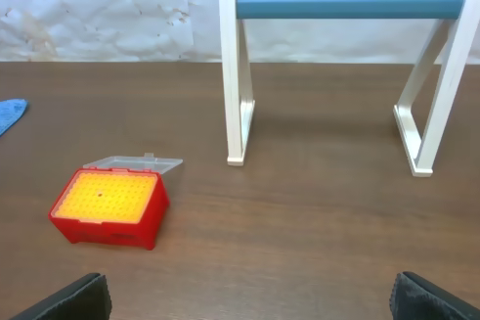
Q1. Determine the axial distance between the fingertips and the box @ (109, 205). I need it in cm.
A1. About 25.7 cm.

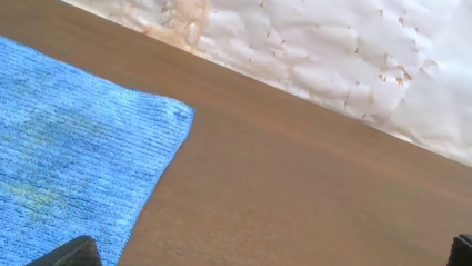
Q2. Determine the axial distance between the fingertips and the cloth @ (18, 169). I need it in cm.
A2. About 15.1 cm.

